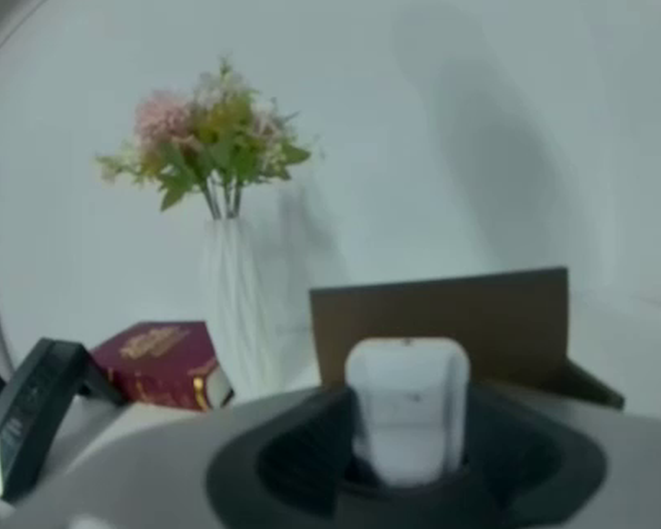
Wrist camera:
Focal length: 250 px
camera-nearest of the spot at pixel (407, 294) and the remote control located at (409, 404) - the remote control located at (409, 404)
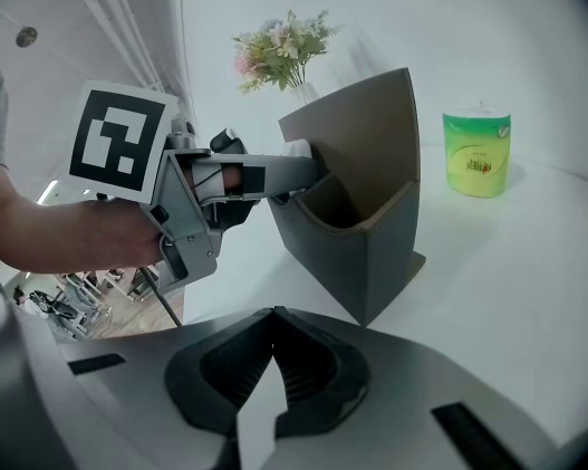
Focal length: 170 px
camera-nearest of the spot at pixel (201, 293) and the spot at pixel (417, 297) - the spot at pixel (417, 297)
